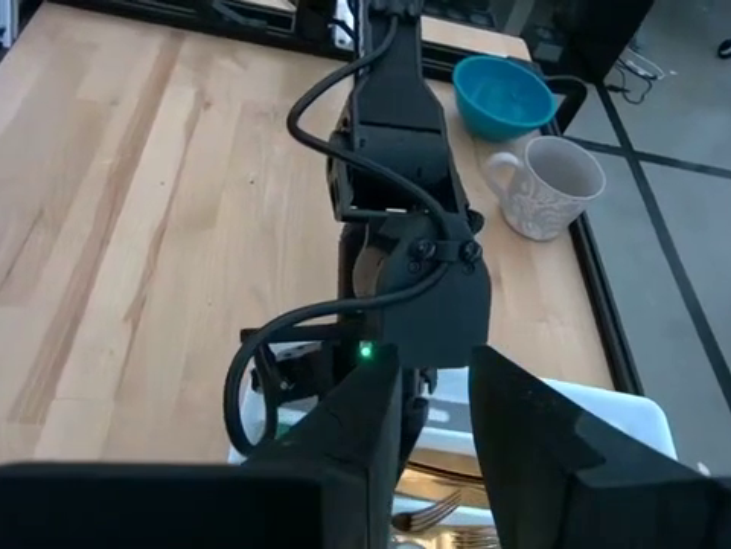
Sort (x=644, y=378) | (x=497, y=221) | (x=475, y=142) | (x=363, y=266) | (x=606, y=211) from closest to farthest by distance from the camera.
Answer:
(x=363, y=266) → (x=497, y=221) → (x=475, y=142) → (x=644, y=378) → (x=606, y=211)

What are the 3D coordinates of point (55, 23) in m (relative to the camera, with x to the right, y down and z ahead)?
(-0.407, -0.329, 0.667)

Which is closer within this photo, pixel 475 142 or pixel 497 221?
pixel 497 221

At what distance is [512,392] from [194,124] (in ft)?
2.022

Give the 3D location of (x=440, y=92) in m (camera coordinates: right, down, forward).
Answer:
(0.117, -0.282, 0.763)

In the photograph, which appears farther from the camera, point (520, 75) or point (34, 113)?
point (520, 75)

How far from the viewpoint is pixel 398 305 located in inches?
9.19

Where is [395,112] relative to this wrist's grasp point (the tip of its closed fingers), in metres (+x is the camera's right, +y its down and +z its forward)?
(0.002, -0.116, 0.186)

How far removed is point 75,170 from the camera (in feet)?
1.774

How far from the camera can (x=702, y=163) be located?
2425 millimetres

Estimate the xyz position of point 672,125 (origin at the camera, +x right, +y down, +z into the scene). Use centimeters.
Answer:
(165.9, -80.3, 258.4)

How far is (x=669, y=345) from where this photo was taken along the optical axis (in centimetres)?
169.2

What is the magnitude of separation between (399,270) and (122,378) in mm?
308

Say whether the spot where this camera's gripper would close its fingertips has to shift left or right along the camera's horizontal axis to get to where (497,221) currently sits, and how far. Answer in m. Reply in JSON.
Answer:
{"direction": "right", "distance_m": 0.153}

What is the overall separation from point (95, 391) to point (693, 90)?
3511 millimetres

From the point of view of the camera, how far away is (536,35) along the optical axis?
101.97 inches

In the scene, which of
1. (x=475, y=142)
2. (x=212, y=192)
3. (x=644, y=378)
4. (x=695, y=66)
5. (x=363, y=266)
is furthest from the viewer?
(x=695, y=66)

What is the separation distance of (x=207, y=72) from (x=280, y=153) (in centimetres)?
17.1

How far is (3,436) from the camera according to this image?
0.386 m

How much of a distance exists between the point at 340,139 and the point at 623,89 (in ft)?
9.785

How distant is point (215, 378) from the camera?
0.443 m

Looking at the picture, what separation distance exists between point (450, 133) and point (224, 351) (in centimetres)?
44.9

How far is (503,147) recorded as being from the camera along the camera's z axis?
2.353 feet

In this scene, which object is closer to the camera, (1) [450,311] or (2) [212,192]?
(1) [450,311]

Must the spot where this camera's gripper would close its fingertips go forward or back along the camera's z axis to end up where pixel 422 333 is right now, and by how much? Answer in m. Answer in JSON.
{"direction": "forward", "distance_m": 0.127}

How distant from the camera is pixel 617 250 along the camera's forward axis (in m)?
1.921

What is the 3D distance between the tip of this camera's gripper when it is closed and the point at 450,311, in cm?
13.2
